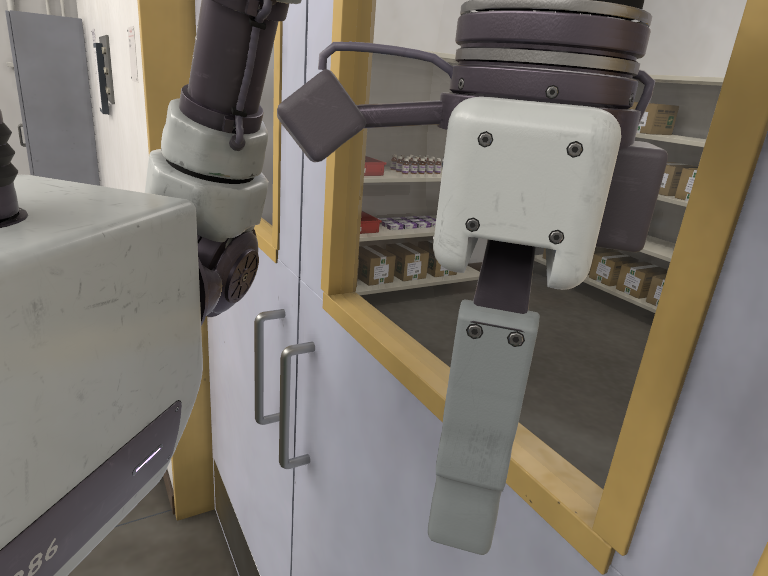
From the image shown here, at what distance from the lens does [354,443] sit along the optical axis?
0.823 m

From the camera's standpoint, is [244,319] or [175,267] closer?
[175,267]

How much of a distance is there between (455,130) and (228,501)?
1.840 m

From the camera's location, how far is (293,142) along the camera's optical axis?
0.903 meters

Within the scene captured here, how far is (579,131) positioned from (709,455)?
0.295 metres

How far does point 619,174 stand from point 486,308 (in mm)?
68

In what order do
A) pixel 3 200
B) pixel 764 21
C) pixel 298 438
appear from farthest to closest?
pixel 298 438, pixel 3 200, pixel 764 21

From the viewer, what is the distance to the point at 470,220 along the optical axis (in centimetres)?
15.7

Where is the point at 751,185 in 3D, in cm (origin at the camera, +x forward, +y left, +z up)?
(30.4, -20.9, 5.8)

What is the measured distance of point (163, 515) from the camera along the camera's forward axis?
6.467 ft

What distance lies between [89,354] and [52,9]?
501.7cm

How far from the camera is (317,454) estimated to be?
3.188 ft

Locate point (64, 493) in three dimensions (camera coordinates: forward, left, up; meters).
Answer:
(0.336, 0.201, -0.130)

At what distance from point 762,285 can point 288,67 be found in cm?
78.1

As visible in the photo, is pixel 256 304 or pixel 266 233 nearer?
pixel 266 233

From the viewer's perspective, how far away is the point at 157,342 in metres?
0.401

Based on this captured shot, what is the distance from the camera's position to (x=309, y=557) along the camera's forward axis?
1.080 metres

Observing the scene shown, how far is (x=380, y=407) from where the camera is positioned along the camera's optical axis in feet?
2.407

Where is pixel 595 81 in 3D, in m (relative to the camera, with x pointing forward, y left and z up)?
(0.162, -0.064, 0.063)

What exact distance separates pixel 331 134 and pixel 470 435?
112 millimetres

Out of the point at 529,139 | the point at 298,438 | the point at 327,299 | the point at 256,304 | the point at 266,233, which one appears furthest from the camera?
the point at 256,304

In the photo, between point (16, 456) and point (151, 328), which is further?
point (151, 328)

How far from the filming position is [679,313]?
0.344m
